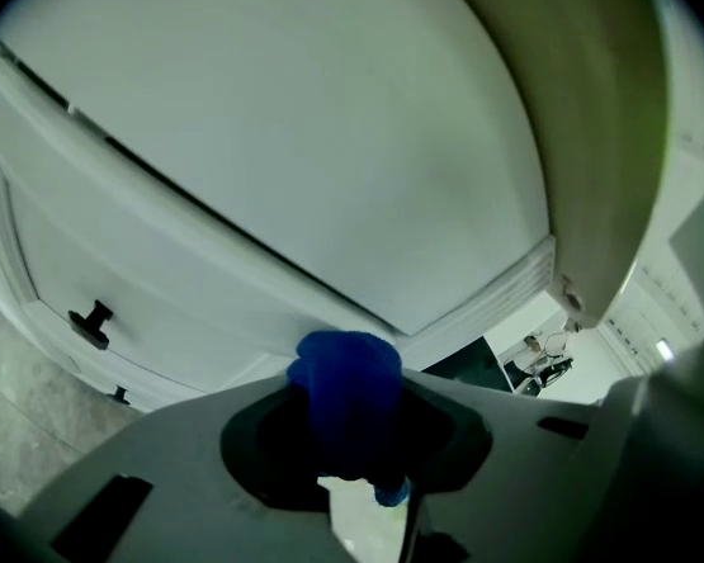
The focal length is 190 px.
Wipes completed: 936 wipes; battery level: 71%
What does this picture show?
A gripper holds a bunched blue cloth close to white furniture with dark handles, seen through a wide-angle lens.
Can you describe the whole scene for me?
A wide-angle, tilted view shows a gripper with a piece of blue fabric between its dark fingers. Large pale panels and white furniture with dark knobs fill much of the view, with a greyish floor at the lower left. Off to the right, a bright room holds a small jumble of dark items and cables.
Is the spot at pixel (289, 308) more than 4 cm from where the picture was taken? Write 1 for yes and 0 for no.
1
Is it more than 4 cm from the camera to the spot at pixel (480, 298)? Write 1 for yes and 0 for no.
1
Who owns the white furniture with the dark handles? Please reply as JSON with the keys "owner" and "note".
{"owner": null, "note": "The photo doesn't show who owns it."}
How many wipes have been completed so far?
936 wipes
Quick sanity check: the blue cloth at (343, 379) more than 3.7 cm out from the camera? Write 1 for yes and 0 for no.
1
Where along the depth axis is the point at (258, 146), counting from the camera? Roughly is fine.
4 cm
